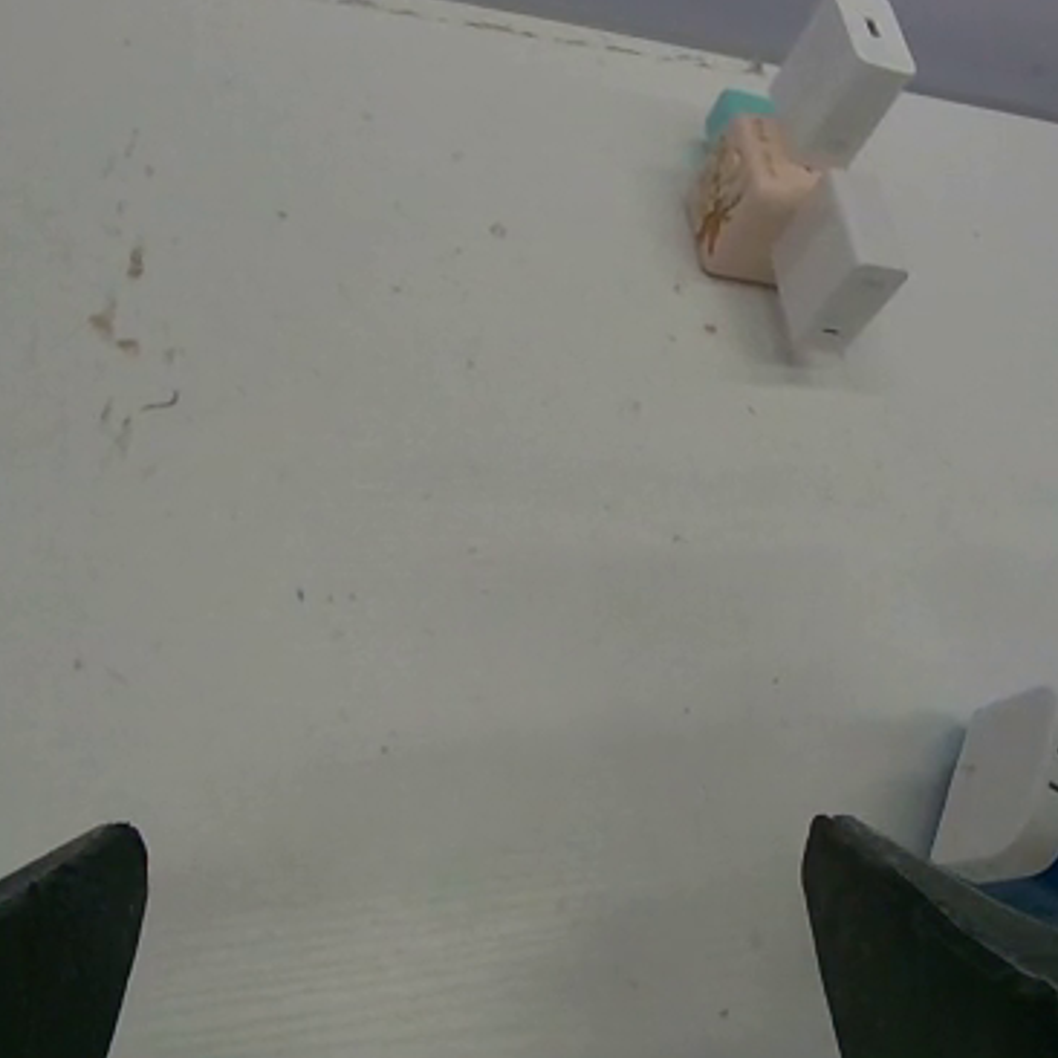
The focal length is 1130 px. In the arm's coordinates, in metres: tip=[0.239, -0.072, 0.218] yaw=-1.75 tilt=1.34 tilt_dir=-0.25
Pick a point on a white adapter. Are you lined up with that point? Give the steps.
White adapter: pixel (1004, 825)
Spot straight below the gripper: (275, 1055)
Gap right in the picture ≈ 0.221 m
Gap up in the picture ≈ 0.074 m
Picture right, in the arm's axes = (cos(yaw), sin(yaw)) = (cos(-1.75), sin(-1.75)) = (-0.178, -0.984)
Picture up, in the arm's axes = (-sin(yaw), cos(yaw)) = (0.984, -0.178)
Move = gap right × picture right + gap up × picture up = 0.221 × (-0.178, -0.984) + 0.074 × (0.984, -0.178) = (0.033, -0.231) m
New position = tip + move = (0.239, -0.072) + (0.033, -0.231) = (0.272, -0.303) m
Distance to move = √(0.033² + (-0.231)²) = 0.233 m
Lined up (within 0.02 m)? 0.233 ≥ 0.02, so no
